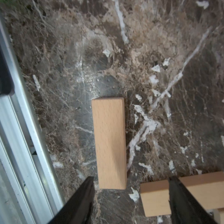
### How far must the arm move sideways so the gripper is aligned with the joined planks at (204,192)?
right 7.4 cm

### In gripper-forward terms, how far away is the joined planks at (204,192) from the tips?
about 1.8 cm

